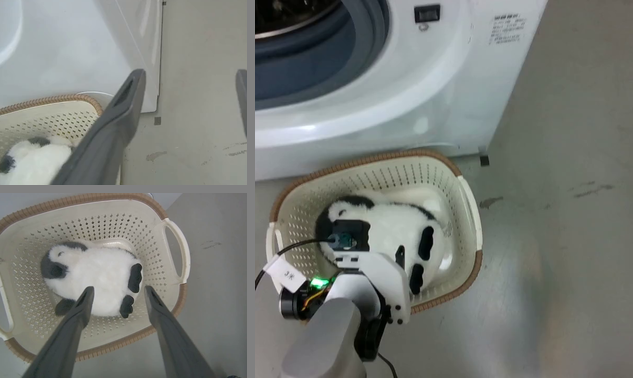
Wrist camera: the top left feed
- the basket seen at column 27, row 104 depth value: 49.9 cm
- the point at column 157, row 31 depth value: 62.6 cm
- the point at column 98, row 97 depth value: 48.5 cm
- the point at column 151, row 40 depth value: 54.5 cm
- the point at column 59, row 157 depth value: 44.3 cm
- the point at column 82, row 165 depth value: 7.0 cm
